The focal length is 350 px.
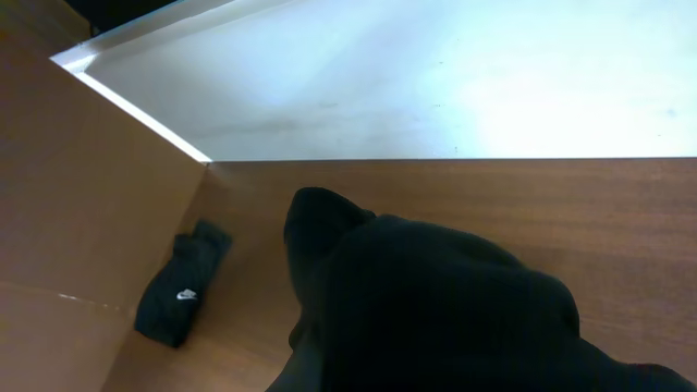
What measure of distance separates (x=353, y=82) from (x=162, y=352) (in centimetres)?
68.7

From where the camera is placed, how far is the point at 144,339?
801 millimetres

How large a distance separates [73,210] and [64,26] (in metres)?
0.380

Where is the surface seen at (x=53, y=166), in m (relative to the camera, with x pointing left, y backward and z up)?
(0.593, -0.712, 0.059)

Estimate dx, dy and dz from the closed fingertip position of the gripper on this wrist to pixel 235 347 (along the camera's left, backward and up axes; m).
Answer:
(0.209, -0.578, -0.258)

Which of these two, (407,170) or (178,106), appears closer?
(407,170)

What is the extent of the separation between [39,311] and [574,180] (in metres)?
1.006

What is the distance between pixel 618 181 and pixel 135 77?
86.5 cm

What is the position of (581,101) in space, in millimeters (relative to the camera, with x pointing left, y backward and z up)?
(-296, -439, 117)

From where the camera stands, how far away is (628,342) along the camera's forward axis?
413 millimetres

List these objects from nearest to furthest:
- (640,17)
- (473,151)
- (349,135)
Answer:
(640,17)
(473,151)
(349,135)

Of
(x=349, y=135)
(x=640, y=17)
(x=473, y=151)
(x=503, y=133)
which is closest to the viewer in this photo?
(x=640, y=17)

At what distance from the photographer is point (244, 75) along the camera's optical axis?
1.954 ft

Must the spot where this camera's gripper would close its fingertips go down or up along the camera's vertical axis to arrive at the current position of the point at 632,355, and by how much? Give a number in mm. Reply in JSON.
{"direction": "down", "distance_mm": 151}

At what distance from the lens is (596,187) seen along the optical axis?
0.507 m

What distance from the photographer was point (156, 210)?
890 millimetres

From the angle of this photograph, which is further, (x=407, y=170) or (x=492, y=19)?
(x=407, y=170)

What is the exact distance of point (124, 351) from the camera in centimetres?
81.3

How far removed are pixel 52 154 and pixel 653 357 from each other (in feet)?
3.375

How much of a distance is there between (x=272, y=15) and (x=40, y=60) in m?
0.554

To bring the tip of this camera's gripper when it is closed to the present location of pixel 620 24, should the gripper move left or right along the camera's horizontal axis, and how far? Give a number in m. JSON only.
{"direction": "right", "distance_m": 0.268}

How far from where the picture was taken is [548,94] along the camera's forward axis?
0.444 m

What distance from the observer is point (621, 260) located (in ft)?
1.487

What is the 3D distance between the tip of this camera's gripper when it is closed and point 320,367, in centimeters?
3.4

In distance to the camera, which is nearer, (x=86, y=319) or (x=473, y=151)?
(x=473, y=151)

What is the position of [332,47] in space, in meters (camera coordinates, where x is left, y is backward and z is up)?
(0.017, -0.478, 0.200)

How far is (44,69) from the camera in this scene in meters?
0.693
